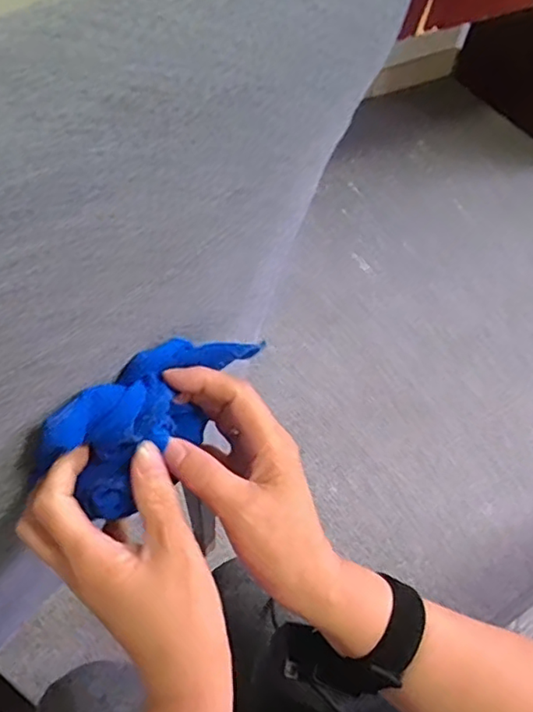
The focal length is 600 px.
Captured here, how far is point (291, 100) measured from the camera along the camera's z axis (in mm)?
254

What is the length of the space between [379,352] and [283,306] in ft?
0.793

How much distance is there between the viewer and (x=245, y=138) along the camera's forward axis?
9.53 inches

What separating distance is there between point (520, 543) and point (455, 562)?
14.0 cm

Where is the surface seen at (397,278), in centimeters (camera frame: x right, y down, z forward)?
(31.8, -18.7, 147.8)

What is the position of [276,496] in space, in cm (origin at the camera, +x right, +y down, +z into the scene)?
(0.5, 7.3, 30.7)

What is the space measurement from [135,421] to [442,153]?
1.608 meters

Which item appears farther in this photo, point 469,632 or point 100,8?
point 469,632

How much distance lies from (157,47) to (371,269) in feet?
4.354

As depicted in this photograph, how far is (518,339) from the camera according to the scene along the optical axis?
1404 mm

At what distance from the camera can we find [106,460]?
30.5 cm

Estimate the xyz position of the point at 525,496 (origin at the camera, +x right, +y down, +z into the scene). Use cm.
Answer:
(50.7, 27.6, 116.2)

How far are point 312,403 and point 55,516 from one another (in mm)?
989

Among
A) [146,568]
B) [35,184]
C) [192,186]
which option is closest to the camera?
[35,184]

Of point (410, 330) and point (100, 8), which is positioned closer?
point (100, 8)

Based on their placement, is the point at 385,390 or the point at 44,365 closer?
the point at 44,365

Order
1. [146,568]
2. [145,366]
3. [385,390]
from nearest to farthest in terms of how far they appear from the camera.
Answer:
1. [146,568]
2. [145,366]
3. [385,390]

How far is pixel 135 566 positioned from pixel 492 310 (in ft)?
4.388

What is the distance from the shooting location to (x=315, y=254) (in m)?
1.475

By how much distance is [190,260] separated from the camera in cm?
27.2

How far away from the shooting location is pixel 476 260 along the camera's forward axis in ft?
5.012

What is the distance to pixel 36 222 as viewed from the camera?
0.184 metres

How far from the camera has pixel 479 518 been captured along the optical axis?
1.136 m
